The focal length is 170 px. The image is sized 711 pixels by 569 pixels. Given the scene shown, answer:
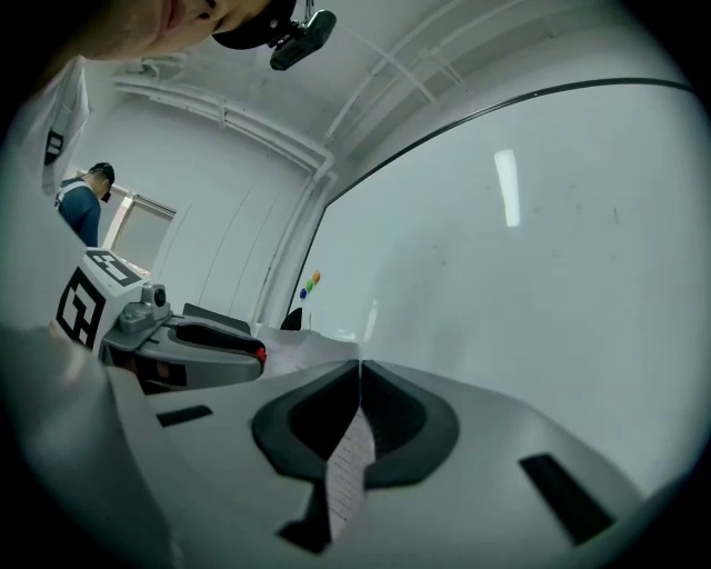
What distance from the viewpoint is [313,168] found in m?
1.565

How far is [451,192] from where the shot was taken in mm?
182

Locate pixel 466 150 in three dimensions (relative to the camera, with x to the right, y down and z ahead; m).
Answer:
(0.155, -0.189, 0.179)

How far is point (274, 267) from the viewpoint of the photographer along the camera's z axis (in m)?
1.439

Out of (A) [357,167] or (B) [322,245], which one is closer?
(B) [322,245]

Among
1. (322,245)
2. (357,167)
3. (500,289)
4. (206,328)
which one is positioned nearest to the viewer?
(500,289)

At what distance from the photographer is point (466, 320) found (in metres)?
0.131

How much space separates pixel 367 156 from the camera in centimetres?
171.3

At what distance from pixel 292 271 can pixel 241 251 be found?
0.503m

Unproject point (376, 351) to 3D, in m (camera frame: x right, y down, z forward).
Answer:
(0.022, 0.085, 0.195)

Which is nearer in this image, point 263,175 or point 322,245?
point 322,245

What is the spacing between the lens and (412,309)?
0.582ft

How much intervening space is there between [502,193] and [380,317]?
200 millimetres

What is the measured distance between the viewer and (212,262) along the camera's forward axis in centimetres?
117.8

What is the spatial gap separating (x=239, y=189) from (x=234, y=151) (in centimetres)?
47.0

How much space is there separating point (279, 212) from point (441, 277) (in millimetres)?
1707

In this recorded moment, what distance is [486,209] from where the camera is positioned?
0.468 ft
